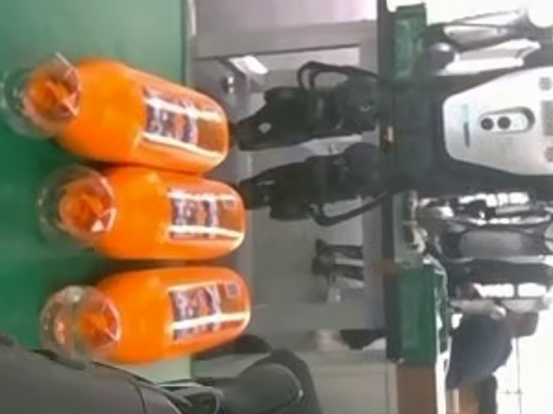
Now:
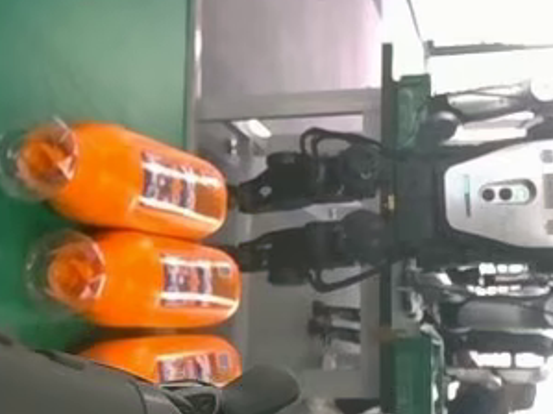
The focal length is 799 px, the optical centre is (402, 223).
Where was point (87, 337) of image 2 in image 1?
[100, 269]
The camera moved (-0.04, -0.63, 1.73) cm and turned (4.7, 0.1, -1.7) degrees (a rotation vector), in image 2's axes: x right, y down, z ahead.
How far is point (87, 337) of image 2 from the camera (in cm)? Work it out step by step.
Same point in image 1: (100, 269)
Lens distortion: small
Corrected for the turn = (100, 269) rotated by (-4.7, -0.1, 1.7) degrees = (94, 326)
Shift in y = 326 − 337 = -11 px
Pixels from centre = 326 − 223 = 103 px
Depth = (focal length × move down − pixels from centre × move ahead) / shift = (799 × (-0.63) − 103 × 1.73) / (-11) = (-503.37 − 178.19) / (-11) = -681.56 / (-11) = 62.0 cm
